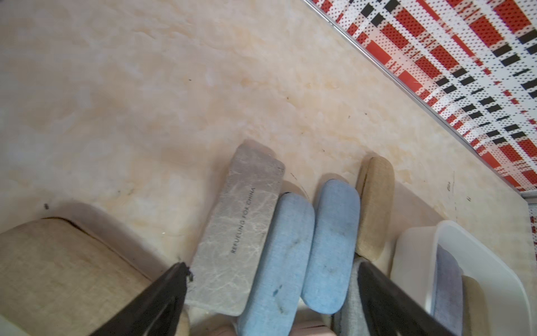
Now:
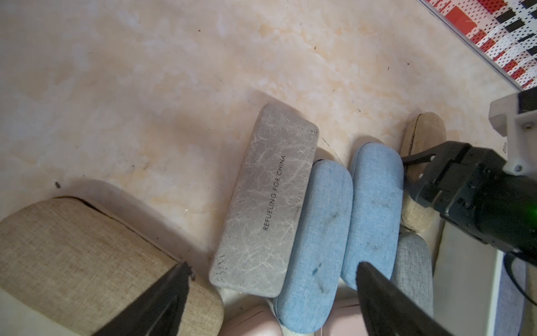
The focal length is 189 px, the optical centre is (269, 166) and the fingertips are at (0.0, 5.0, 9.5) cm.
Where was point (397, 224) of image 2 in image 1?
[351, 251]
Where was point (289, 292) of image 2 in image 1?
[251, 311]
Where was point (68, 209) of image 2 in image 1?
[56, 229]
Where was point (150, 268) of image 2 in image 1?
[125, 285]
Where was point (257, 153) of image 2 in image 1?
[230, 185]
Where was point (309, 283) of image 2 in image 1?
[270, 304]
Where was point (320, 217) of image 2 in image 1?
[283, 243]
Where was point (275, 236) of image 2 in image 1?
[241, 258]
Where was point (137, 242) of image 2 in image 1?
[115, 261]
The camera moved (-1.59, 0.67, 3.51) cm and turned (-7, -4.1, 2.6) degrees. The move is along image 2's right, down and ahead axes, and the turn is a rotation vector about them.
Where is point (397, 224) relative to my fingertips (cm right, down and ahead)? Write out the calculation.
In image 1: (351, 251)
Lens distortion: small
Corrected for the turn = (351, 251) rotated by (7, 4.1, -2.6) degrees = (367, 223)
Parallax in x = 367 - 397 = -30 px
Pixels from centre = 367 - 269 = 98 px
Depth = (focal length * move right - pixels from centre * move ahead) / parallax = (189 * (-1.59) - 98 * 3.51) / (-30) = (-300.51 - 343.98) / (-30) = -644.49 / (-30) = 21.5 cm
Right of the camera ~ 14.6 cm
Down from the camera ~ 6.3 cm
From the fingertips = (right, down, depth) - fingertips = (14.6, 6.3, 21.5) - (0.0, 5.0, 9.5) = (14.6, 1.3, 12.0) cm
Between the fingers? no
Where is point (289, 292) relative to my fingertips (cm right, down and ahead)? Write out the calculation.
In image 1: (251, 311)
Lens distortion: small
Corrected for the turn = (251, 311) rotated by (7, 4.1, -2.6) degrees = (271, 277)
Parallax in x = 271 - 289 = -18 px
Pixels from centre = 271 - 269 = 2 px
Depth = (focal length * move right - pixels from centre * move ahead) / parallax = (189 * (-1.59) - 2 * 3.51) / (-18) = (-300.51 - 7.02) / (-18) = -307.53 / (-18) = 17.1 cm
Right of the camera ~ 1.8 cm
Down from the camera ~ 10.7 cm
From the fingertips = (right, down, depth) - fingertips = (1.8, 10.7, 17.1) - (0.0, 5.0, 9.5) = (1.8, 5.7, 7.6) cm
Between the fingers? no
